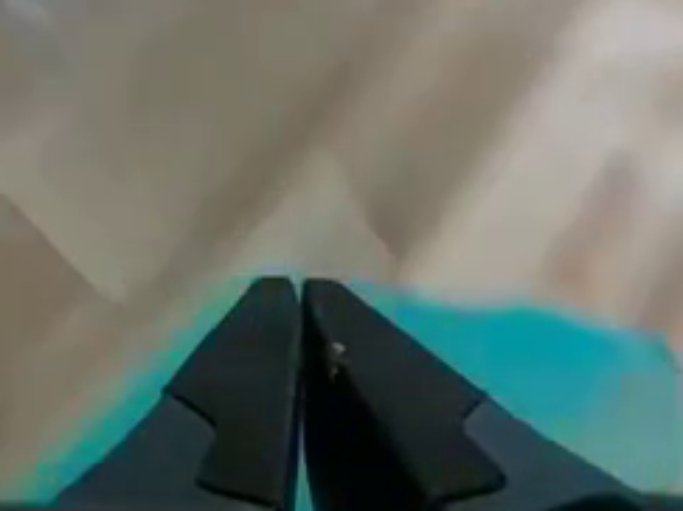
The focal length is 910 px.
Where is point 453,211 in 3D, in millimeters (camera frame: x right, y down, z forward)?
(24, -10, 205)

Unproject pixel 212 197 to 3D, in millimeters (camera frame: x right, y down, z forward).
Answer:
(-22, -10, 150)

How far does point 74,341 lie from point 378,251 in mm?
72

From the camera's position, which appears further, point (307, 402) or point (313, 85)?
point (313, 85)

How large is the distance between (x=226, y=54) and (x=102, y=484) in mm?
97

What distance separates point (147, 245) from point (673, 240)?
205mm

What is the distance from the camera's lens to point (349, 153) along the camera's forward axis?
174mm

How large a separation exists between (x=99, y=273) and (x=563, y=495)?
3.47 inches

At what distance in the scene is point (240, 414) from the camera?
0.235 feet

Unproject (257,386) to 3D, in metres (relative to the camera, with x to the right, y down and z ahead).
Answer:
(-0.007, 0.011, 0.077)

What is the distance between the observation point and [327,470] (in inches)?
3.48

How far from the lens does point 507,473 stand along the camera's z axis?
0.067 m

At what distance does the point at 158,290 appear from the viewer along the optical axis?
0.476ft

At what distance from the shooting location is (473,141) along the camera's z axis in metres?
0.204

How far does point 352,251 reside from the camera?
18.2cm

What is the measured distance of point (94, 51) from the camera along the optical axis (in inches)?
4.97

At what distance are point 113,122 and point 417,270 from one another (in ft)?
0.287

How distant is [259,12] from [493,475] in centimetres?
10.2

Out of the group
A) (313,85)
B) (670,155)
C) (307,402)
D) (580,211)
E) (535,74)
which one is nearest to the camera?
(307,402)

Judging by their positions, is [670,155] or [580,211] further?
[670,155]

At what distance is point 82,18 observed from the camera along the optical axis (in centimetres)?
12.4

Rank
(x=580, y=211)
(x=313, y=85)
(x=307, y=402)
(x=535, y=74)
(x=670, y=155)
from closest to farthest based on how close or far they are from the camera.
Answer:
(x=307, y=402), (x=313, y=85), (x=535, y=74), (x=580, y=211), (x=670, y=155)

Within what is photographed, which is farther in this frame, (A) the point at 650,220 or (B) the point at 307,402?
(A) the point at 650,220
